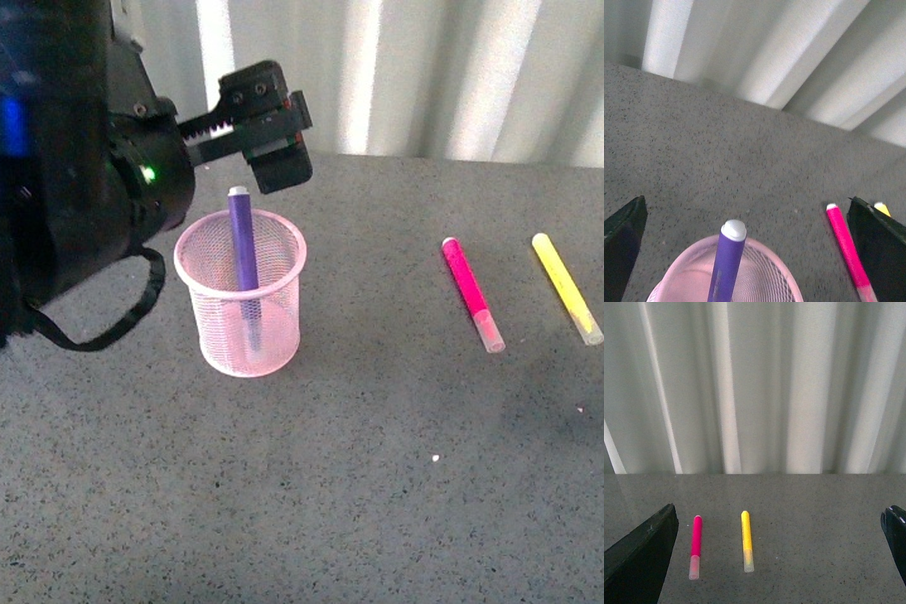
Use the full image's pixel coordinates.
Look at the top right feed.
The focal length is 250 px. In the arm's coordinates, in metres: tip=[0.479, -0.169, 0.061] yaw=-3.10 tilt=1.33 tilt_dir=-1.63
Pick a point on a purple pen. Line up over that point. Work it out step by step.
Purple pen: pixel (727, 264)
Spot straight below the gripper: (697, 262)
Error right in the picture ≈ 0.015 m
Error up in the picture ≈ -0.002 m
Picture right, in the arm's axes = (cos(yaw), sin(yaw)) = (cos(-3.10), sin(-3.10)) = (-0.999, -0.042)
Picture up, in the arm's axes = (-sin(yaw), cos(yaw)) = (0.042, -0.999)
Move = error right × picture right + error up × picture up = 0.015 × (-0.999, -0.042) + (-0.002) × (0.042, -0.999) = (-0.015, 0.001) m
Target = tip + move = (0.479, -0.169) + (-0.015, 0.001) = (0.464, -0.168) m
Length of the move = √((-0.015)² + 0.001²) = 0.015 m
Already lined up (within 0.02 m)? 0.015 < 0.02, so yes
